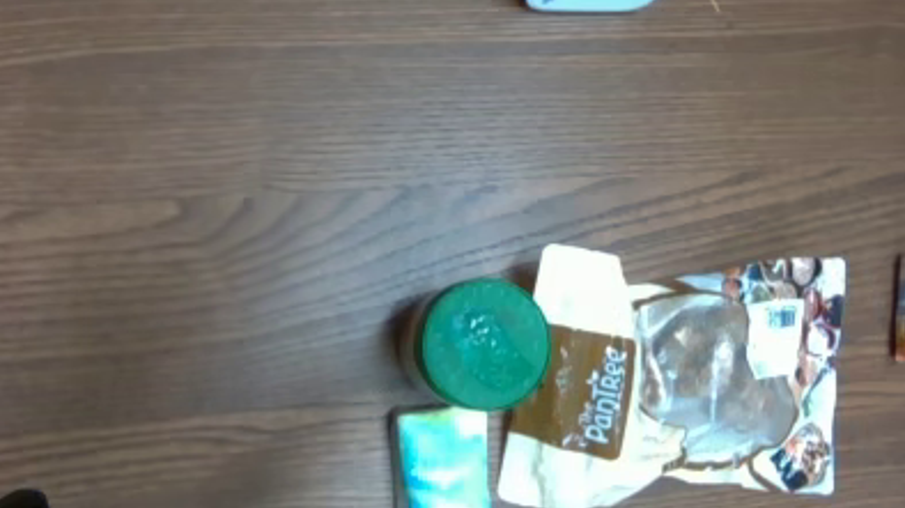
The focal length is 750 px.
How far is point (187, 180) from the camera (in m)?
0.429
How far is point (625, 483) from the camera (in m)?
0.439
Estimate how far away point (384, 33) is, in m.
0.462
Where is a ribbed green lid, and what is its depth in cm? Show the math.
Location: (481, 334)
Edge pixels: (483, 279), (483, 408)
Size in pixels = 408 - 279 = 129 px
Actual size ≈ 6.3 cm
Distance = focal length × actual size / size in pixels = 750 × 6.3 / 129 = 36.6 cm
